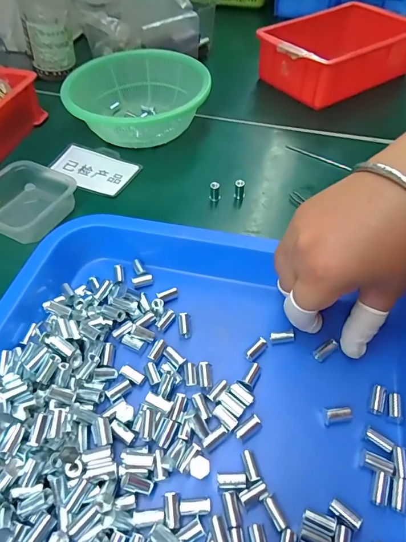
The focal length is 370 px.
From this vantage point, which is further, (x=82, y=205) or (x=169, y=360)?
(x=82, y=205)

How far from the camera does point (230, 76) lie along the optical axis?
0.586 meters

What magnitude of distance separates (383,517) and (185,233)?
221 millimetres

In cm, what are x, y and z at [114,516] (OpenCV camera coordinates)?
(-4.7, 13.1, 19.9)

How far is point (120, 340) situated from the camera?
0.888 feet

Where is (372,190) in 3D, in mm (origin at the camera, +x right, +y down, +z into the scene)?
(96, -46, 210)

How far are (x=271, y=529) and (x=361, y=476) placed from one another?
0.200 ft

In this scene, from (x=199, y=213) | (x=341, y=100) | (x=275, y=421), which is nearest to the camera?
(x=275, y=421)

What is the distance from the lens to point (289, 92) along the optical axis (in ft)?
1.638

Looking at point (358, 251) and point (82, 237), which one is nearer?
point (358, 251)

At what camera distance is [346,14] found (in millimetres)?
554

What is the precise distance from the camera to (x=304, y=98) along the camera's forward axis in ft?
1.581

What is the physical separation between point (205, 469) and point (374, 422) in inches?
4.41

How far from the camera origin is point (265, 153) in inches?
16.65

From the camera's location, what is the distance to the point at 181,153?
0.427 metres

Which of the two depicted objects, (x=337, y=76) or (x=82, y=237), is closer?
(x=82, y=237)

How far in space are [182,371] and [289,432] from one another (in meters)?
0.078

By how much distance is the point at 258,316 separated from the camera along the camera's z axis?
0.913ft

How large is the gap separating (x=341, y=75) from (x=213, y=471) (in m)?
0.456

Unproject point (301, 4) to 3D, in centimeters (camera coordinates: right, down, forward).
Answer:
(17.9, -48.4, 67.4)

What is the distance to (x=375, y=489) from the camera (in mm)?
208

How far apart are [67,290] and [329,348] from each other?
0.653 feet

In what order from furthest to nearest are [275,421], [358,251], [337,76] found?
[337,76] > [275,421] > [358,251]
